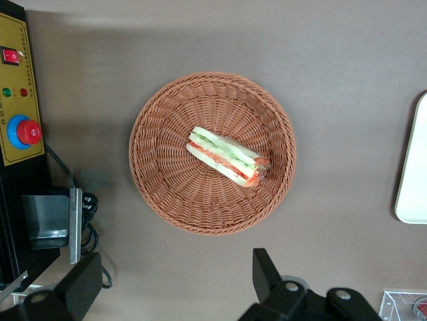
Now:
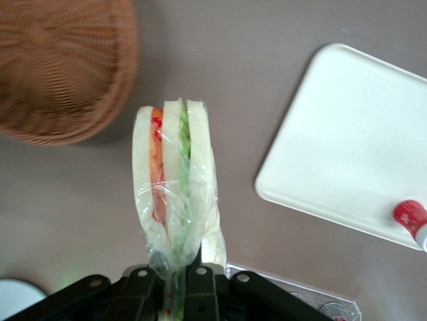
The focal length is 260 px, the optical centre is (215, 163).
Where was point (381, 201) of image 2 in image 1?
out of view
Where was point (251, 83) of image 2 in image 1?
[372, 137]
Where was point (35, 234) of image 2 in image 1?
[212, 309]
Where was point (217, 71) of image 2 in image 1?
[343, 136]
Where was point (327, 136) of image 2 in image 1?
out of view
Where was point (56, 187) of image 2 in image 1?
[227, 263]
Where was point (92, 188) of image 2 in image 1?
hidden
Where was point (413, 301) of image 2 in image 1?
out of view
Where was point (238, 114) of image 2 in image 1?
[366, 162]
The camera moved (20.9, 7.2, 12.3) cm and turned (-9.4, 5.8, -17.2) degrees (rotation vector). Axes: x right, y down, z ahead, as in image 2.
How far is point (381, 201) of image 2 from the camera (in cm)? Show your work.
Same point in image 1: out of view, so can't triangulate
Estimated depth ≈ 46.4 cm
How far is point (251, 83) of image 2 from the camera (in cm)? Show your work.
Same point in image 1: (372, 137)
Lens distortion: small
Without the rotation = (372, 137) rotated by (9.4, -5.8, 17.2) degrees = (347, 139)
Disparity in x = 347 - 251 = 96 px
Pixels from centre = 347 - 215 = 132 px
Depth = (focal length · move right - pixels from centre · move ahead) / disparity = (260 · 20.9 - 132 · 12.3) / 96 = (5434 - 1623.6) / 96 = 3810.4 / 96 = 39.7 cm
